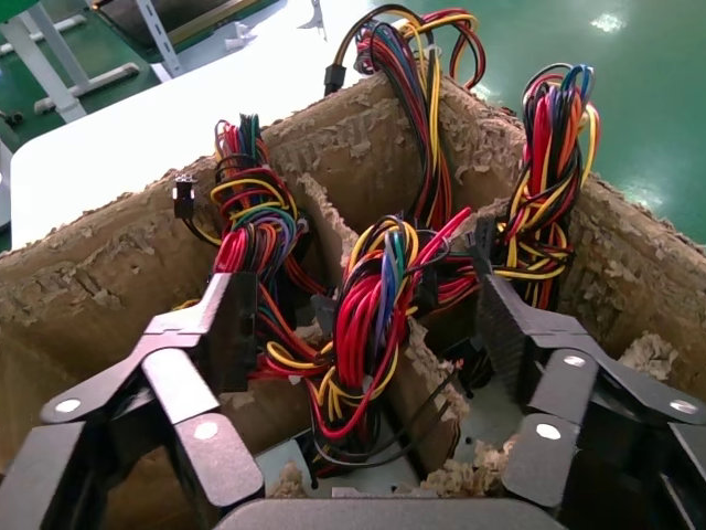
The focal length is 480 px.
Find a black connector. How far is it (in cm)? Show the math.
Pixel: (184, 181)
Endpoints: (182, 219), (184, 175)
Span in the image = √((184 − 182)² + (219 − 175)²) = 44 px
Actual span ≈ 2.1 cm
Distance = focal length × actual span ÷ span in the image = 480 × 2.1 ÷ 44 = 22.9 cm
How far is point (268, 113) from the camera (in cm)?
73.6
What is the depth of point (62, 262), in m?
0.250
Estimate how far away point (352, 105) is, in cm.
27.3
